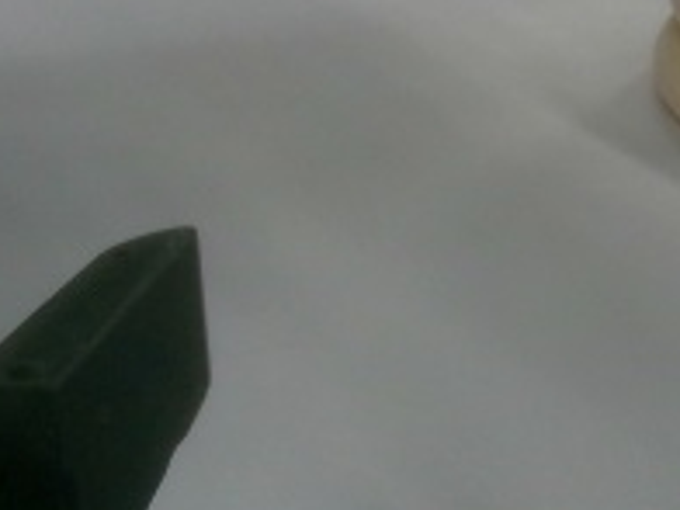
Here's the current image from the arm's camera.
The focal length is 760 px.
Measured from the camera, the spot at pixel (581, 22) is 34.2 centimetres away.
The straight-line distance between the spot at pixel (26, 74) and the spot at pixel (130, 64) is 4.6 centimetres.
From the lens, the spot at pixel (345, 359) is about 21.9 centimetres away.
